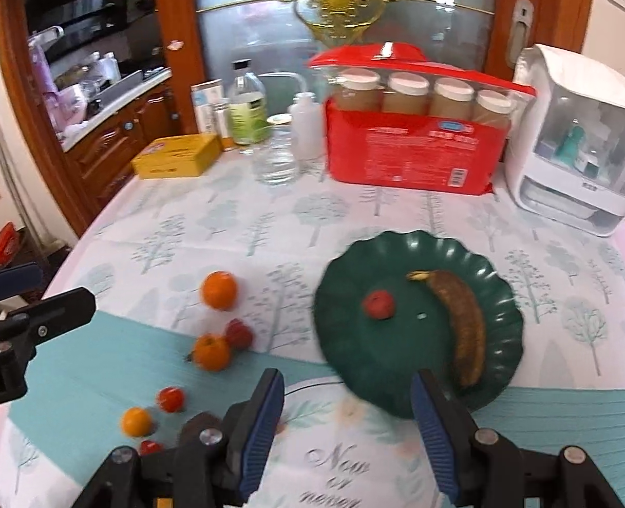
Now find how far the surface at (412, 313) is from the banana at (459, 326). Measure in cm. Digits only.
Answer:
5.9
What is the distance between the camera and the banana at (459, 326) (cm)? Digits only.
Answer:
28.9
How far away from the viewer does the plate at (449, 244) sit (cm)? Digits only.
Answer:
38.0
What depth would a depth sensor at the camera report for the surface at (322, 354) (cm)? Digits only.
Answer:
29.0
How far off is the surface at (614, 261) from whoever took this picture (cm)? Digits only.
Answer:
37.2
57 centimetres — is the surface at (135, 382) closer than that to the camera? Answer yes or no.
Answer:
Yes
